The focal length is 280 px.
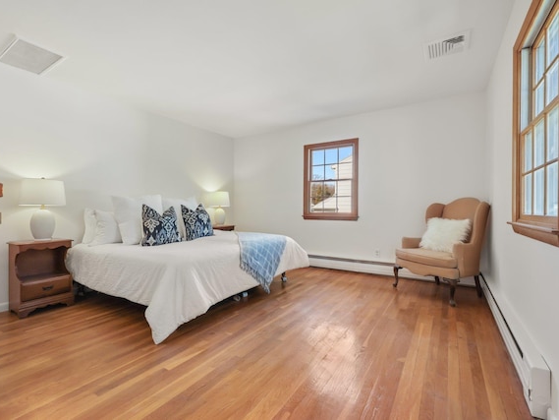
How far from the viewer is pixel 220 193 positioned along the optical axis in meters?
4.84

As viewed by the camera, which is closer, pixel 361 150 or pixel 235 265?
pixel 235 265

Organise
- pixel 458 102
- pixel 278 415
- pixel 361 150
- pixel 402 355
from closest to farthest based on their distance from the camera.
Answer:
pixel 278 415 < pixel 402 355 < pixel 458 102 < pixel 361 150

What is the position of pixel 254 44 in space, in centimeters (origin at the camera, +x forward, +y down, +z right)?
(241, -141, -21)

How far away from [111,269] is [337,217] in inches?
125

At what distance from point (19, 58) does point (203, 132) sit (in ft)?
8.74

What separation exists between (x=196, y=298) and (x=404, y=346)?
5.13 feet

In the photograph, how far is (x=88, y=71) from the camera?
9.19ft

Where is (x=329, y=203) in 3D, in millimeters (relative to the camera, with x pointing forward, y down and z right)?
(4703, -114, 825)

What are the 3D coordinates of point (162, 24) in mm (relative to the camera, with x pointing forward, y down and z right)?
(2106, -1408, -889)

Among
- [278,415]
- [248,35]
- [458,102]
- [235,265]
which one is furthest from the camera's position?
[458,102]

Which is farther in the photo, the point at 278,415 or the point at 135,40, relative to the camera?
the point at 135,40

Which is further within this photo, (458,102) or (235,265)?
(458,102)

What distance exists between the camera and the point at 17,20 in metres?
2.02

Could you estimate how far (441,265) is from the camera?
116 inches

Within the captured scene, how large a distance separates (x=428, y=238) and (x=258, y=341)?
2417 millimetres

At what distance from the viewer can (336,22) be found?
2.14 m

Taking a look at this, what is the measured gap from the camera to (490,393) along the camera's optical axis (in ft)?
4.98

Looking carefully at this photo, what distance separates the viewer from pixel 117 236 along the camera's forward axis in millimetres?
3115

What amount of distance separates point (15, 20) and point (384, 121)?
4.07m

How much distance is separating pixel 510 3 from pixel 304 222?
3.52 metres

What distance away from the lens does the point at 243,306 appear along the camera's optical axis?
2844 millimetres

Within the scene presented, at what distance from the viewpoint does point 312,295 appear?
3210 mm
